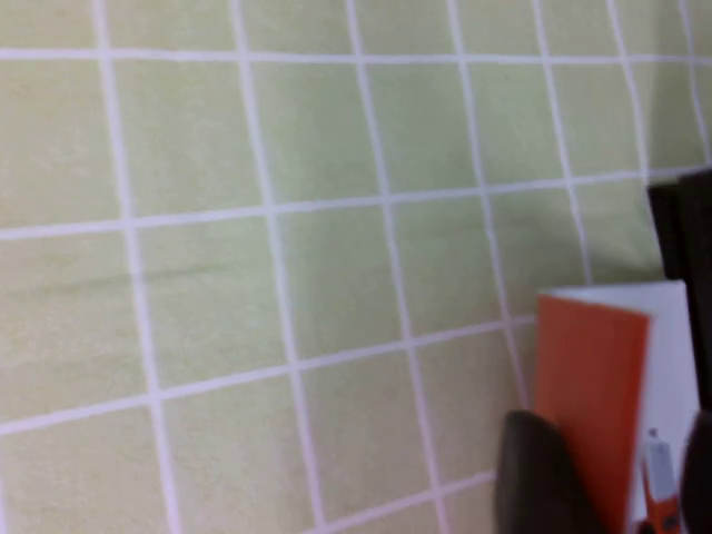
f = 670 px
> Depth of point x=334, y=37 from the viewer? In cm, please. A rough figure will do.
23
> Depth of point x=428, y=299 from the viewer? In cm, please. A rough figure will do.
23
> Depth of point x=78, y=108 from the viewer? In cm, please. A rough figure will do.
19
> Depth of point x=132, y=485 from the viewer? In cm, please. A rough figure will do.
18
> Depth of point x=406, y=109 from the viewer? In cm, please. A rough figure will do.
23
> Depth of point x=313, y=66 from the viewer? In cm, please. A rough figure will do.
22
